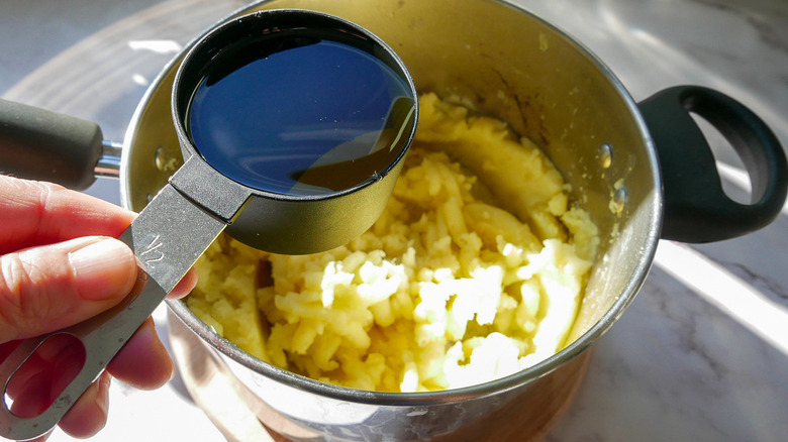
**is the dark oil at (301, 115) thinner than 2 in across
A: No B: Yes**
A: No

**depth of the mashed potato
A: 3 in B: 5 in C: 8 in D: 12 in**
D: 12 in

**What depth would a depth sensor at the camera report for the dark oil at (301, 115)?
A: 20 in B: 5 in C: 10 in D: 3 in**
C: 10 in

